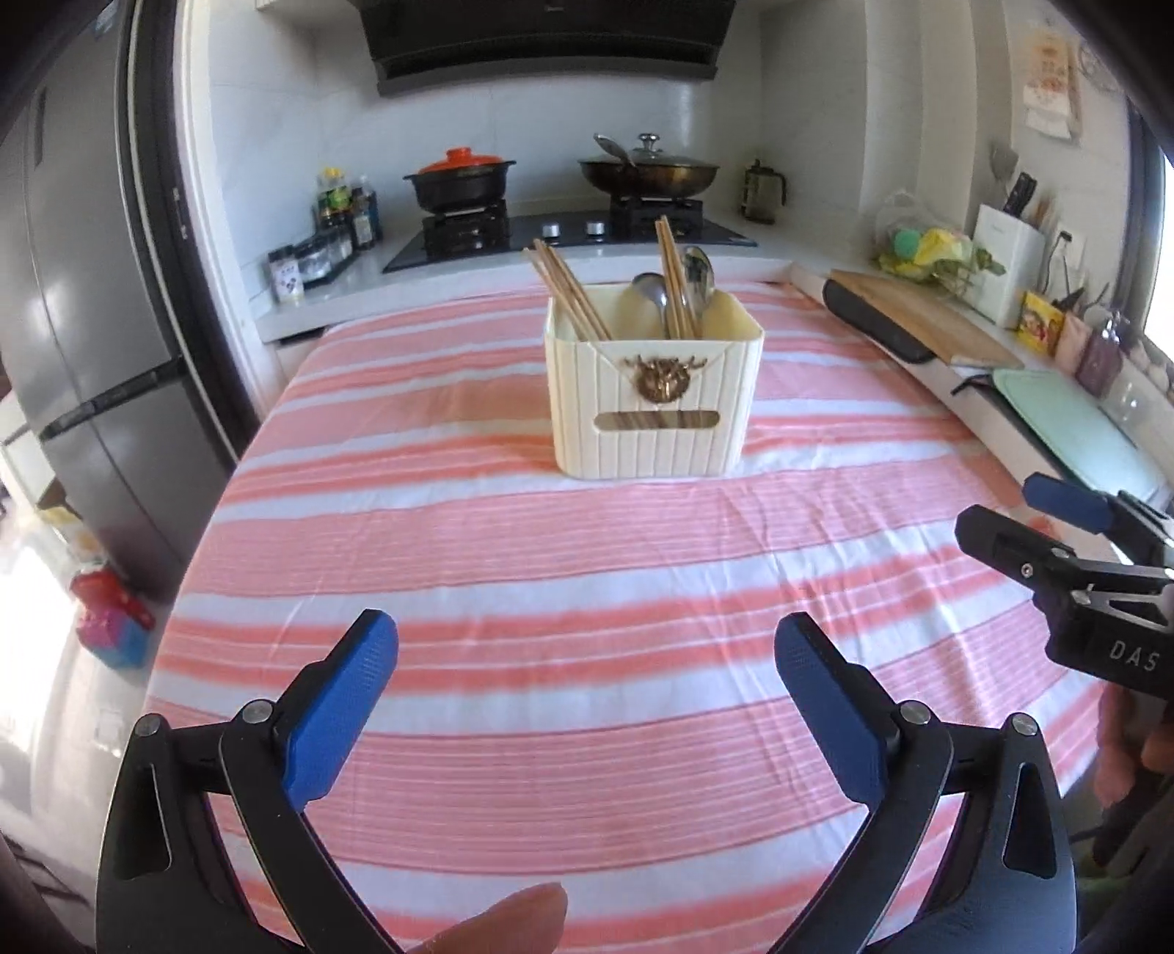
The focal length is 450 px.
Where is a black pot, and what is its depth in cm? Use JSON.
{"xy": [470, 187], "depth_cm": 77.2}
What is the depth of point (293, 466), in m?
0.397
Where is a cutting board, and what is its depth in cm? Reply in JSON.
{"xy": [960, 343], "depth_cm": 44.0}
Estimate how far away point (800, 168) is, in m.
0.869
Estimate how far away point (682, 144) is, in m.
1.005
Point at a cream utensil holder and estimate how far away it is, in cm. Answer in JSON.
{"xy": [637, 405], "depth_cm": 32.3}
